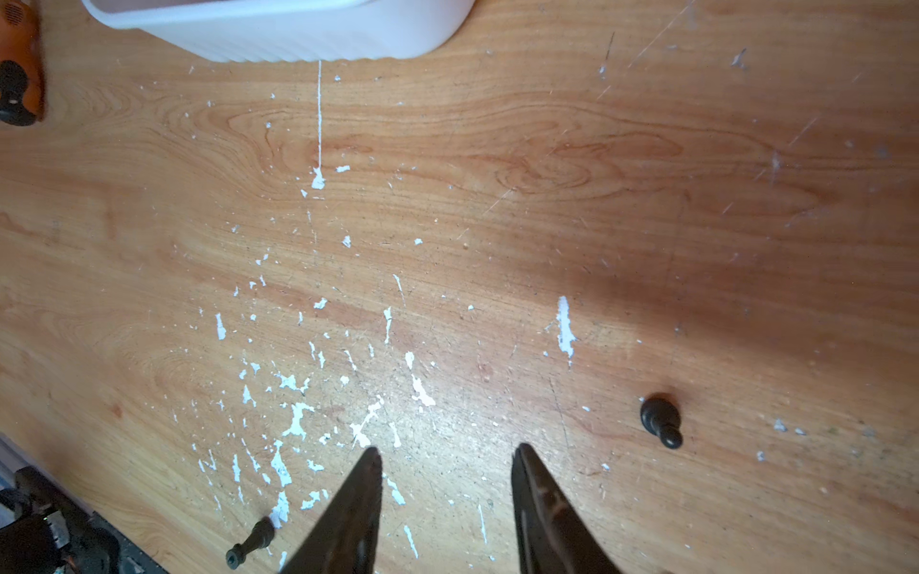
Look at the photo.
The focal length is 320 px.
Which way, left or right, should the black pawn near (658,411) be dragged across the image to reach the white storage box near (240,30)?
left
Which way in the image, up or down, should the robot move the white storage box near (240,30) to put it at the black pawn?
down
